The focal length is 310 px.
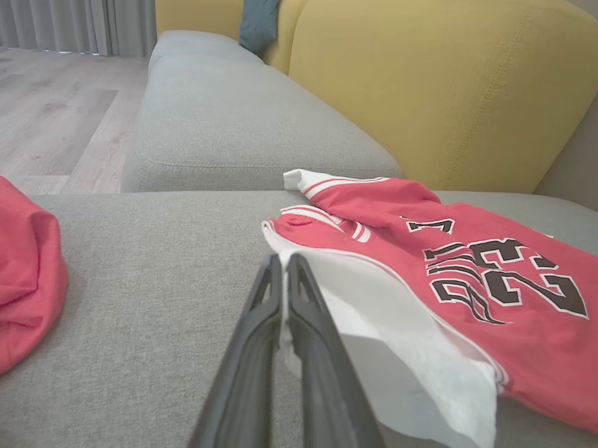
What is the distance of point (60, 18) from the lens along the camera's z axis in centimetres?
261.5

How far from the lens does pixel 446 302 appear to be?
22.7 cm

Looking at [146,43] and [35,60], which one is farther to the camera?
[146,43]

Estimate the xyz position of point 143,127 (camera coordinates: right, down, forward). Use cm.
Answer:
(-30.4, -18.9, 58.5)

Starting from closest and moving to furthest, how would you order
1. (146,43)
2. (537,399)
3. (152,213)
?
(537,399) → (152,213) → (146,43)

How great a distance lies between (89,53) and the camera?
9.223ft

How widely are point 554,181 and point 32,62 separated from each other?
330.0 centimetres

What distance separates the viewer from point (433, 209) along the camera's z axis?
1.126 feet

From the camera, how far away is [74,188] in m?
0.948

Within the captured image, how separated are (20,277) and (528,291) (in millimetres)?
379

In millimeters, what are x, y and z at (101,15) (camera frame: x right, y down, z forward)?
(-1798, -1906, 2674)

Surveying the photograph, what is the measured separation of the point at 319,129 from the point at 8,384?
638mm

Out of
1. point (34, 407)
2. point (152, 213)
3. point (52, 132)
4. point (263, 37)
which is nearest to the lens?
point (34, 407)

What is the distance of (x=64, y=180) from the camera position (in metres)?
0.974

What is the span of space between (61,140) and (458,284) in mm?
1533

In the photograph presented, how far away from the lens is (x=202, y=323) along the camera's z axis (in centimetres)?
19.7

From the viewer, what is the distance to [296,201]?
373 mm

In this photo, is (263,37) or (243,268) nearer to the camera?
(243,268)

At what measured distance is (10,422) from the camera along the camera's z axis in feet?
0.431

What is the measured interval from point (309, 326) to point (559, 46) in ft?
2.344

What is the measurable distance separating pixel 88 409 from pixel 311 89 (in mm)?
1249

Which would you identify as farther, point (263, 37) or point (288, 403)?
point (263, 37)

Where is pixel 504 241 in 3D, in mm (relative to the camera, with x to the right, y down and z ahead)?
(206, 17, 311)
